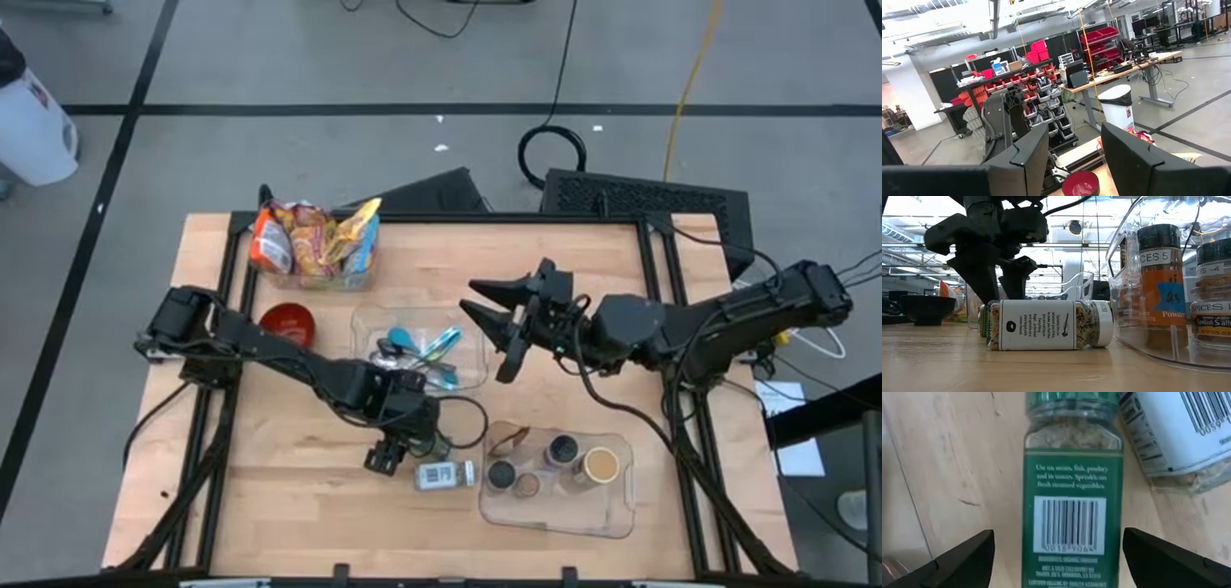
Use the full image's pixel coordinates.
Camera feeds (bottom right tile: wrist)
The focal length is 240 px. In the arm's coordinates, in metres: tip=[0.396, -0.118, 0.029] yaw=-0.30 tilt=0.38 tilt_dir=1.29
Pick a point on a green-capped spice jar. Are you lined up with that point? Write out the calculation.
Green-capped spice jar: at (1071, 499)
Where the gripper would land: (1056, 536)
Offset right in the picture ≈ 0.004 m
Offset up in the picture ≈ 0.016 m
Picture right, in the arm's axes = (cos(yaw), sin(yaw)) = (cos(-0.30), sin(-0.30)) = (0.955, -0.296)
Picture up, in the arm's axes = (-sin(yaw), cos(yaw)) = (0.296, 0.955)
Move = offset right × picture right + offset up × picture up = 0.004 × (0.955, -0.296) + 0.016 × (0.296, 0.955) = (0.009, 0.014) m
Target = tip + move = (0.396, -0.118) + (0.009, 0.014) = (0.405, -0.104) m
Length of the move = √(0.009² + 0.014²) = 0.017 m
Lined up (within 0.02 m)? 0.017 < 0.02, so yes
